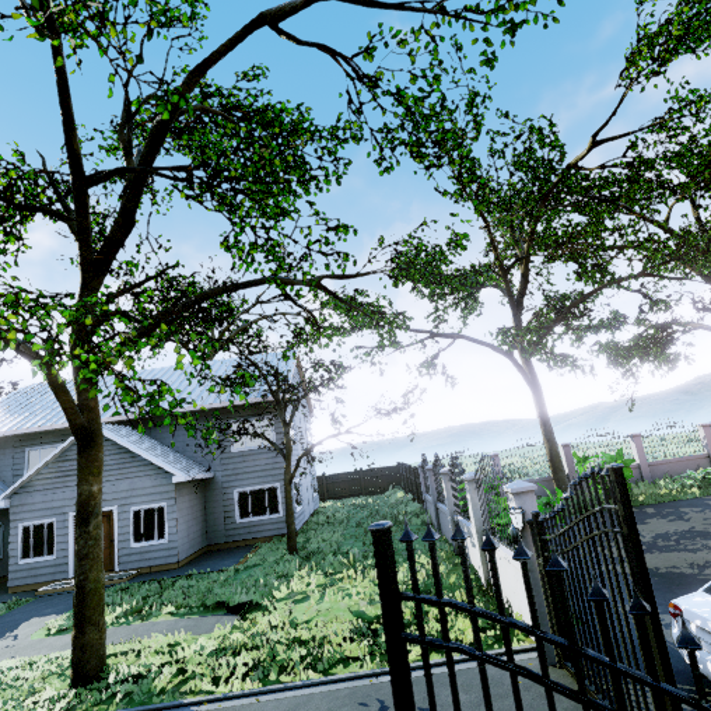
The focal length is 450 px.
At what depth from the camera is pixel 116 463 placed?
17.2 m

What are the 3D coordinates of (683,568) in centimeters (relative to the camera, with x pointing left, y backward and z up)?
(-718, -957, -467)

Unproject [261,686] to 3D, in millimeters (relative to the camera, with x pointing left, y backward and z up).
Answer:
(1491, -7188, -5266)

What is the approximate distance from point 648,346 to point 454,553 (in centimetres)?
1456

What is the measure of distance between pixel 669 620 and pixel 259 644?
7312 millimetres

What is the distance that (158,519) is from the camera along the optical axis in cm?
1676

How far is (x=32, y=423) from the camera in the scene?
20.2m

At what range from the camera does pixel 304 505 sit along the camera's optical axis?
74.4 ft

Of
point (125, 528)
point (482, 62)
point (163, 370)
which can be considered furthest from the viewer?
point (163, 370)

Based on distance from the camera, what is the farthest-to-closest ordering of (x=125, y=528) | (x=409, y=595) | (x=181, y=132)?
(x=125, y=528) → (x=181, y=132) → (x=409, y=595)

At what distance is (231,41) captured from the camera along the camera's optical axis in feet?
26.2

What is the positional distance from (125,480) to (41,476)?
3.14m

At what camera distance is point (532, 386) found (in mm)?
20034

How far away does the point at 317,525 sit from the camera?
20.6 meters

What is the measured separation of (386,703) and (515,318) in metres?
17.3

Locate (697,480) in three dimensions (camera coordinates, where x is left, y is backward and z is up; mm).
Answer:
(-14177, -18093, -5192)

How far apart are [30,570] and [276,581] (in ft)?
35.9

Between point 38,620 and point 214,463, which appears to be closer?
point 38,620

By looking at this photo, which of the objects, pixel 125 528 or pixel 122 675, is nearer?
pixel 122 675

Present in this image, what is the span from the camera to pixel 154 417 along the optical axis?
20516 mm

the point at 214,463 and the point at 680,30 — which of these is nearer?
the point at 680,30

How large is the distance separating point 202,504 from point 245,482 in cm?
196

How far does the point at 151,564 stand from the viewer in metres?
16.4
